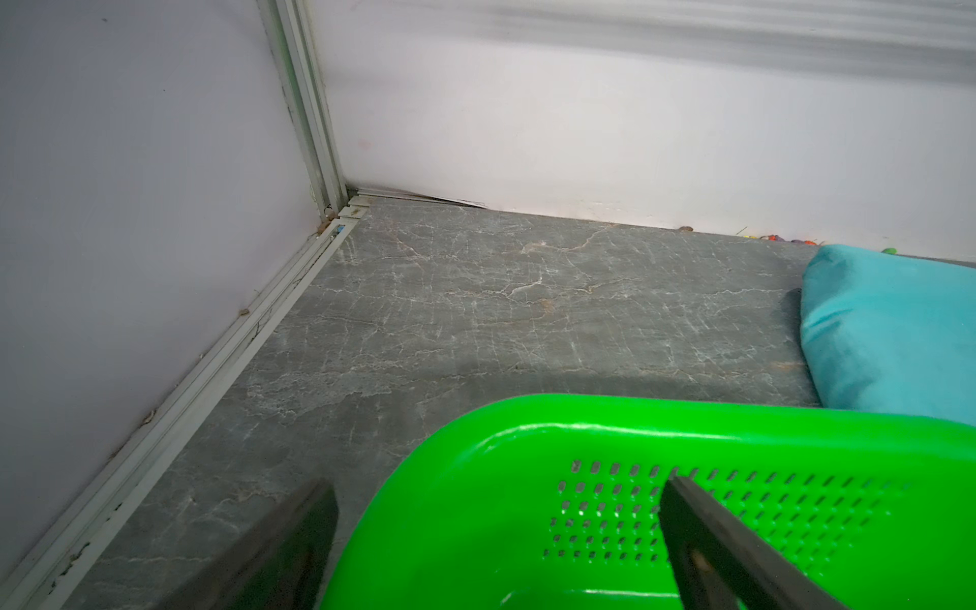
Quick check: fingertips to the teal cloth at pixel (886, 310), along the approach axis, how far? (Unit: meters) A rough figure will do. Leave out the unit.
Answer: 0.18
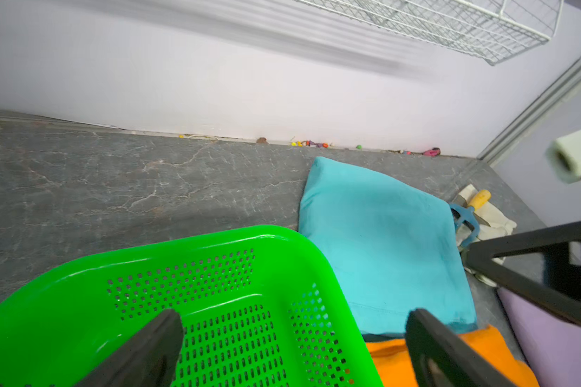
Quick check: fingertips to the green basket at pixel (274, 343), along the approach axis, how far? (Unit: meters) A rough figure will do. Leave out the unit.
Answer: 0.10
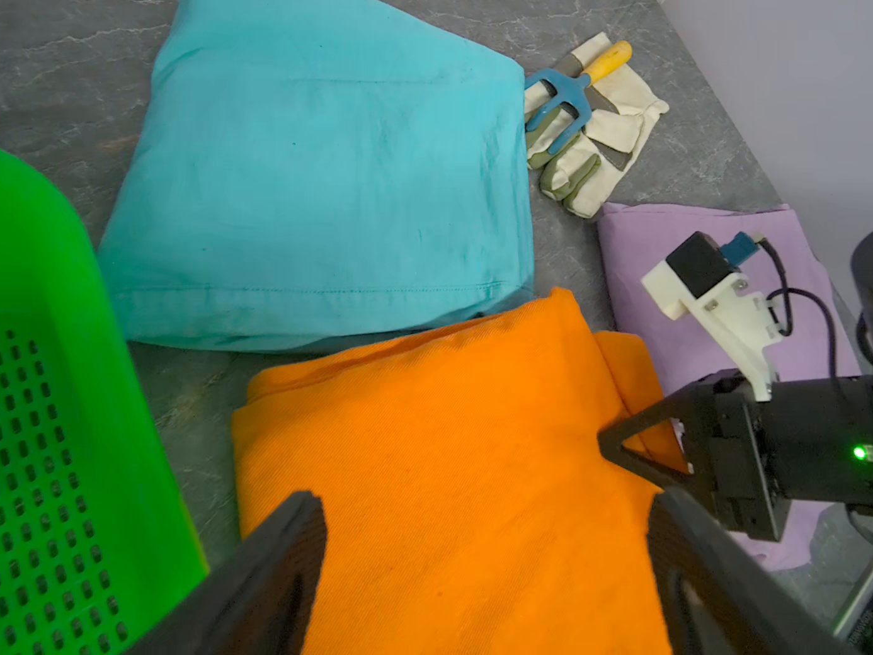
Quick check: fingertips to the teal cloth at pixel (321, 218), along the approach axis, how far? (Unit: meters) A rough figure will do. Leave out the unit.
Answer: 0.21
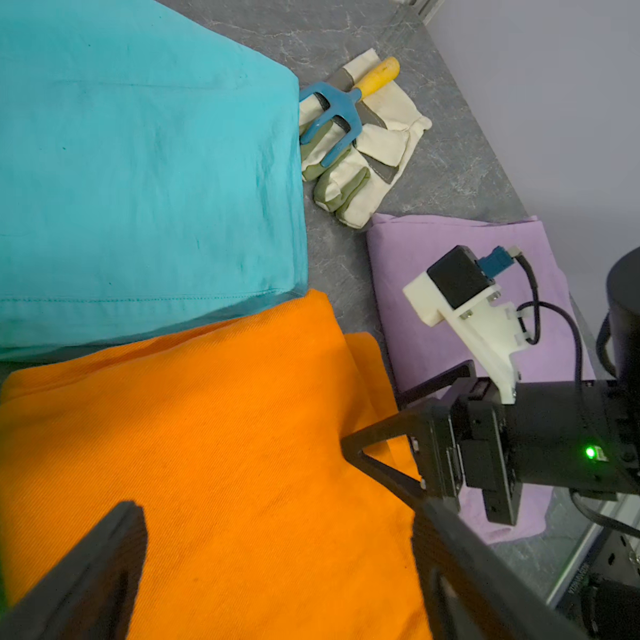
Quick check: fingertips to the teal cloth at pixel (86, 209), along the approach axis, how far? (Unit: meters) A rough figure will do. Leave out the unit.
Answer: 0.18
